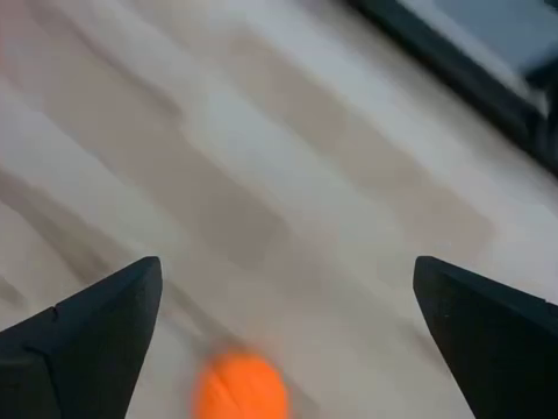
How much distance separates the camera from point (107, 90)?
Approximately 23.5 cm
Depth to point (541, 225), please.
Approximately 26.4 cm
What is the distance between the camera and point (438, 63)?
Approximately 25.0 cm
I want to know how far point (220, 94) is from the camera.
Approximately 24.4 cm
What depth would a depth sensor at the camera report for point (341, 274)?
Approximately 24.2 cm
